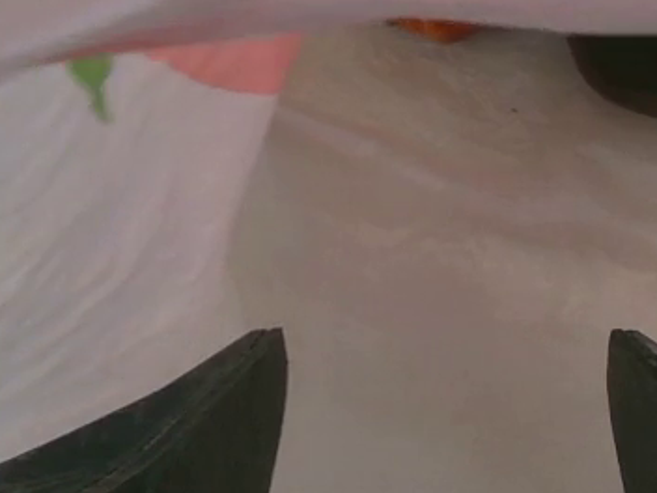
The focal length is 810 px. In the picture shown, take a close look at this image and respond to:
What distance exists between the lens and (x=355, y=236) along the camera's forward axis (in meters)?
0.250

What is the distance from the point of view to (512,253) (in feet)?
0.778

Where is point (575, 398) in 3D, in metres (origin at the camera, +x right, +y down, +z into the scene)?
(0.071, 0.044, 0.226)

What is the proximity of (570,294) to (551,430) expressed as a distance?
3.9 centimetres

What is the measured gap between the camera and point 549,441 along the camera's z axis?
0.226 meters

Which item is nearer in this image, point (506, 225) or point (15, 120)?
point (506, 225)

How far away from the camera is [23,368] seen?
26.9 centimetres

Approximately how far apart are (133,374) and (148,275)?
3.0 centimetres

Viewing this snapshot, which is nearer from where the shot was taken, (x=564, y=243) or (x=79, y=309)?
(x=564, y=243)

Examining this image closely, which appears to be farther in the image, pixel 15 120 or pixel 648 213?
pixel 15 120

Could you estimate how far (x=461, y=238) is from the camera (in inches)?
9.52

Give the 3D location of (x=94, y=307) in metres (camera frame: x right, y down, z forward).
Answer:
(-0.071, 0.018, 0.266)

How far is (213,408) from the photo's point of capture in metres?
0.110

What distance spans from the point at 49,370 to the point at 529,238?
15.3cm

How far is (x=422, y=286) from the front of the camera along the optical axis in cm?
24.2

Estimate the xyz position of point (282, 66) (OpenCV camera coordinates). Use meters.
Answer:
(-0.014, -0.058, 0.264)

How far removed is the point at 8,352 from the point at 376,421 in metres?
0.118

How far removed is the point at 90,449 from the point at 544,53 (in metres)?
0.195

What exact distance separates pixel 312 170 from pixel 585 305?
9.3 cm

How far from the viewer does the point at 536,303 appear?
0.233 m

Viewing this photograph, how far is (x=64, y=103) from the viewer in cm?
27.8
